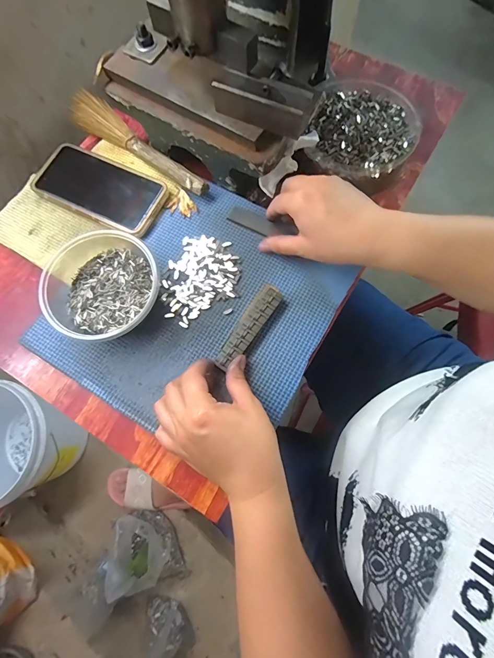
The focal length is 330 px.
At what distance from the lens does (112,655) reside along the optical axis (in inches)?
28.55

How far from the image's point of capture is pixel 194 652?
80.4cm

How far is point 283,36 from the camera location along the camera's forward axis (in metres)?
0.351

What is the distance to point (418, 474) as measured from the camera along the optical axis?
8.45 inches

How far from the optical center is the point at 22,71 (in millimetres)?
467

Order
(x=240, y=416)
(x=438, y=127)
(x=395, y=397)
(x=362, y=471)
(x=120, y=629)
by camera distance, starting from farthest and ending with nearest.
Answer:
(x=120, y=629) → (x=438, y=127) → (x=395, y=397) → (x=362, y=471) → (x=240, y=416)

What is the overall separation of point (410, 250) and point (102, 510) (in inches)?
39.74

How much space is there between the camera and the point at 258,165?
333 mm

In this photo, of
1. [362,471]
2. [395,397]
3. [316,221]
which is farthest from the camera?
[395,397]

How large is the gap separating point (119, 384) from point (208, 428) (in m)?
0.129

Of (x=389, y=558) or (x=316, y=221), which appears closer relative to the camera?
(x=389, y=558)

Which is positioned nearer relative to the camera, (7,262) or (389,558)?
(389,558)

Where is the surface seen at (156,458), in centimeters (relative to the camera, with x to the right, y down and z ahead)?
(-9.0, 12.8, 32.9)

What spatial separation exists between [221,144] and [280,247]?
121 mm

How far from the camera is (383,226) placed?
30.1cm

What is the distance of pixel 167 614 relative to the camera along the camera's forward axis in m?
0.797

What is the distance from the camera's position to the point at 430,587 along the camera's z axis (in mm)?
173

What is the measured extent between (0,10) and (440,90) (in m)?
0.578

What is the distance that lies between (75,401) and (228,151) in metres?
0.303

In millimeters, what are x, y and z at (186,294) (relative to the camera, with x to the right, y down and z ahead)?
(-66, -37, 359)

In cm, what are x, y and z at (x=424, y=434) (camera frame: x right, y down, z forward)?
(12.6, 7.5, 23.4)

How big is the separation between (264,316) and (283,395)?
0.271 feet
